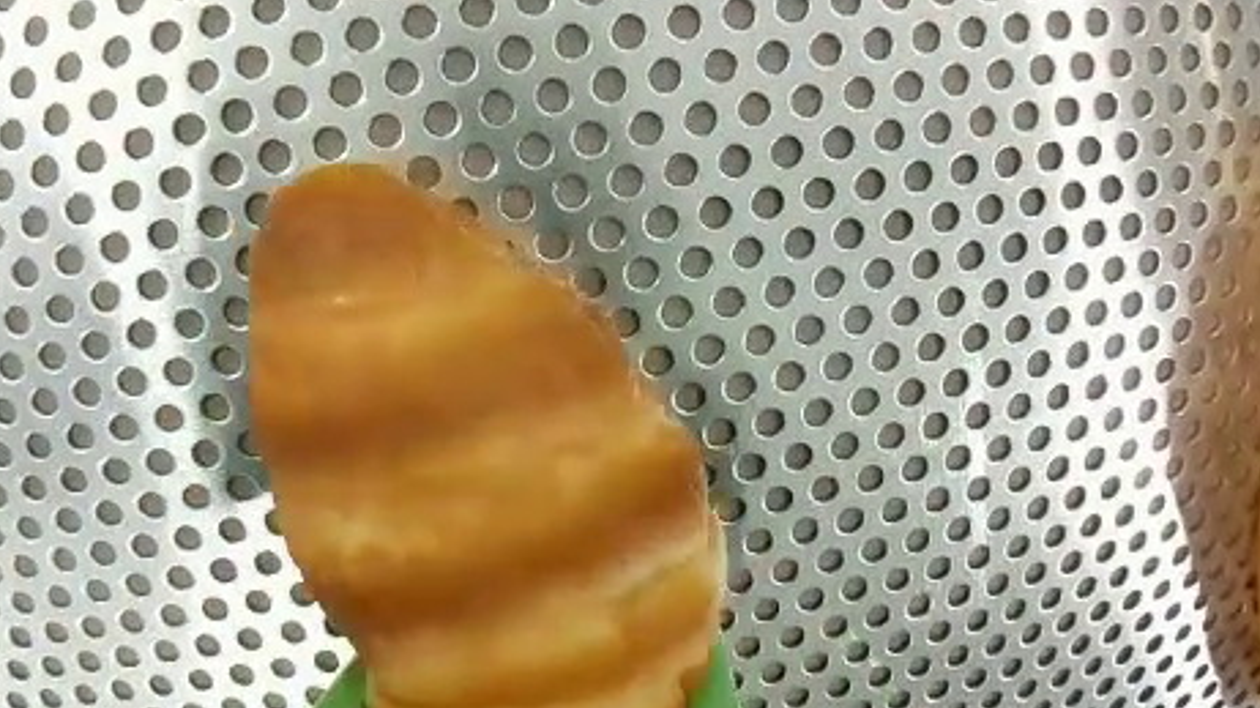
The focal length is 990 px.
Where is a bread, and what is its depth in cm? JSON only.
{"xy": [493, 509], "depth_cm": 10.6}
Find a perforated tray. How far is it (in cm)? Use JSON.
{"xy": [911, 53], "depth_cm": 13.5}
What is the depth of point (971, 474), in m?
0.16
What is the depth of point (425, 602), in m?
0.11
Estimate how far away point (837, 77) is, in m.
0.14
